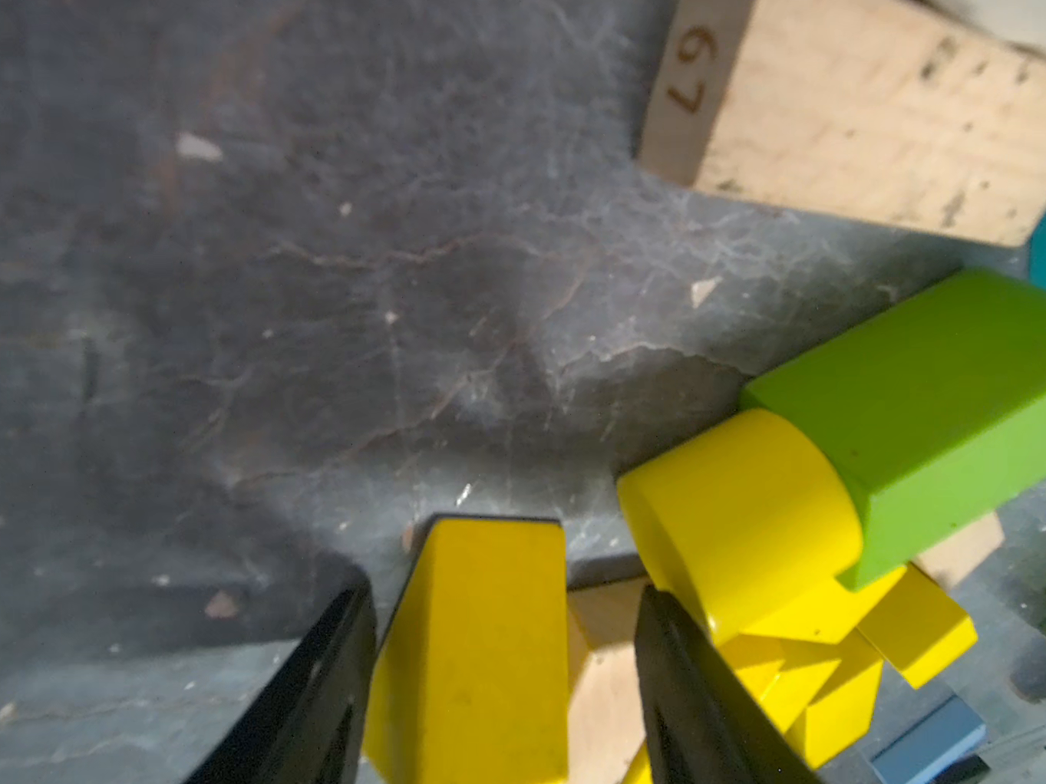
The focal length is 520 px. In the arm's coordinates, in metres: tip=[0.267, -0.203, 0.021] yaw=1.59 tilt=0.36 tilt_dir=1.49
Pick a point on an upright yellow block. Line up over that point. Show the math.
Upright yellow block: pixel (472, 642)
Where the gripper would land: (498, 622)
Offset right in the picture ≈ -0.006 m
Offset up in the picture ≈ 0.004 m
Picture right, in the arm's axes = (cos(yaw), sin(yaw)) = (cos(1.59), sin(1.59)) = (-0.019, 1.000)
Picture up, in the arm's axes = (-sin(yaw), cos(yaw)) = (-1.000, -0.019)
Move = offset right · picture right + offset up · picture up = -0.006 · (-0.019, 1.000) + 0.004 · (-1.000, -0.019) = (-0.004, -0.006) m
Goal = tip + move = (0.267, -0.203) + (-0.004, -0.006) = (0.263, -0.209) m
Length of the move = √((-0.004)² + (-0.006)²) = 0.007 m
Lined up already (within 0.02 m)? 0.007 < 0.02, so yes
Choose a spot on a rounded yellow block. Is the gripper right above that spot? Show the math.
Rounded yellow block: pixel (735, 522)
Where the gripper would land: (498, 622)
Offset right in the picture ≈ 0.038 m
Offset up in the picture ≈ 0.021 m
Picture right, in the arm's axes = (cos(yaw), sin(yaw)) = (cos(1.59), sin(1.59)) = (-0.019, 1.000)
Picture up, in the arm's axes = (-sin(yaw), cos(yaw)) = (-1.000, -0.019)
Move = offset right · picture right + offset up · picture up = 0.038 · (-0.019, 1.000) + 0.021 · (-1.000, -0.019) = (-0.022, 0.038) m
Goal = tip + move = (0.267, -0.203) + (-0.022, 0.038) = (0.245, -0.165) m
Length of the move = √((-0.022)² + 0.038²) = 0.044 m
Lined up (within 0.02 m)? 0.044 ≥ 0.02, so no
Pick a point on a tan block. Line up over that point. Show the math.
Tan block: pixel (856, 107)
Where the gripper would land: (498, 622)
Offset right in the picture ≈ 0.046 m
Offset up in the picture ≈ 0.082 m
Picture right, in the arm's axes = (cos(yaw), sin(yaw)) = (cos(1.59), sin(1.59)) = (-0.019, 1.000)
Picture up, in the arm's axes = (-sin(yaw), cos(yaw)) = (-1.000, -0.019)
Move = offset right · picture right + offset up · picture up = 0.046 · (-0.019, 1.000) + 0.082 · (-1.000, -0.019) = (-0.083, 0.044) m
Goal = tip + move = (0.267, -0.203) + (-0.083, 0.044) = (0.184, -0.159) m
Length of the move = √((-0.083)² + 0.044²) = 0.094 m
Lined up already (within 0.02 m)? 0.094 ≥ 0.02, so no
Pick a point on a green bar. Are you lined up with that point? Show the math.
Green bar: pixel (951, 402)
Where the gripper would land: (498, 622)
Offset right in the picture ≈ 0.077 m
Offset up in the picture ≈ 0.038 m
Picture right, in the arm's axes = (cos(yaw), sin(yaw)) = (cos(1.59), sin(1.59)) = (-0.019, 1.000)
Picture up, in the arm's axes = (-sin(yaw), cos(yaw)) = (-1.000, -0.019)
Move = offset right · picture right + offset up · picture up = 0.077 · (-0.019, 1.000) + 0.038 · (-1.000, -0.019) = (-0.039, 0.076) m
Goal = tip + move = (0.267, -0.203) + (-0.039, 0.076) = (0.228, -0.127) m
Length of the move = √((-0.039)² + 0.076²) = 0.085 m
Lined up (within 0.02 m)? 0.085 ≥ 0.02, so no
